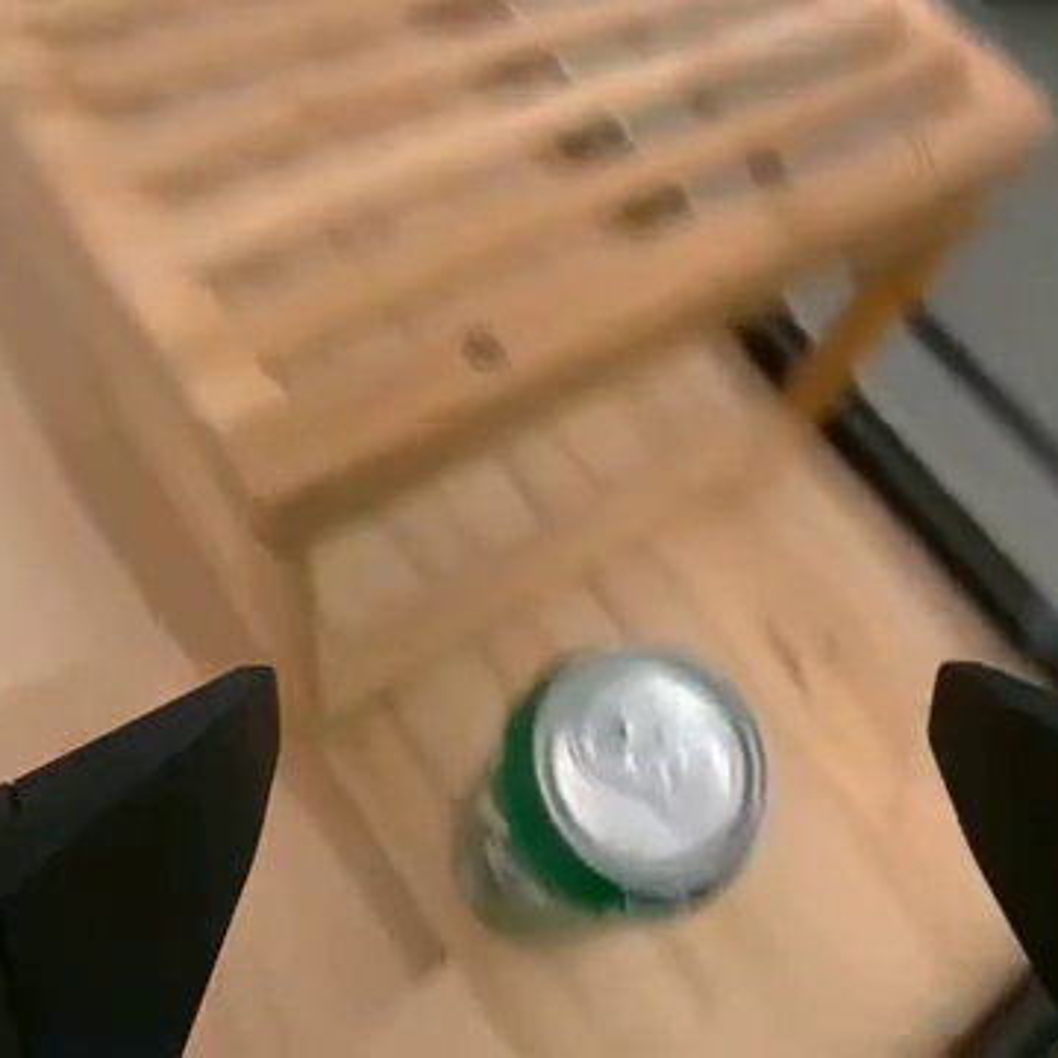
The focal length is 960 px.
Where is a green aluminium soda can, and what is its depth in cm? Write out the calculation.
Location: (609, 821)
Edge pixels: (591, 652), (624, 918)
Size in pixels = √((624 - 591)² + (918 - 652)²) = 268 px
True size ≈ 5.8 cm
Depth = focal length · true size / size in pixels = 960 · 5.8 / 268 = 20.8 cm
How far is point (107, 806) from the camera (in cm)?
7.2
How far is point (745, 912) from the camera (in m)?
0.32
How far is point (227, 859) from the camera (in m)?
0.09
